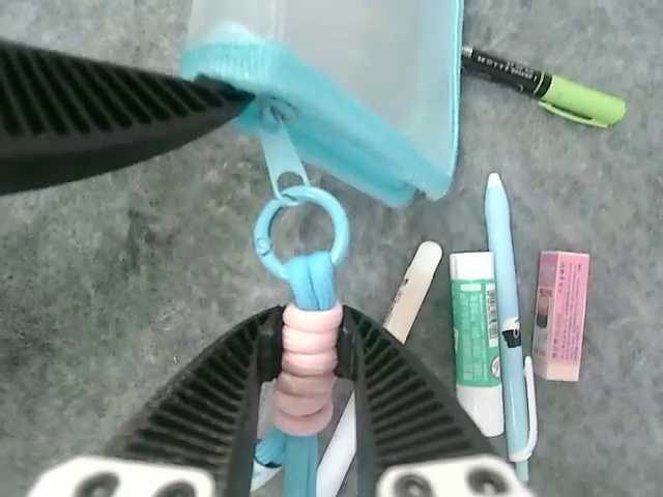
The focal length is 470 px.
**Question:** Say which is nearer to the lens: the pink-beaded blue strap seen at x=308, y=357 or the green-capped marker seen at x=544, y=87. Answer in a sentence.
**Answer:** In this photo, of the pink-beaded blue strap seen at x=308, y=357 and the green-capped marker seen at x=544, y=87, the one closer to the camera is the pink-beaded blue strap.

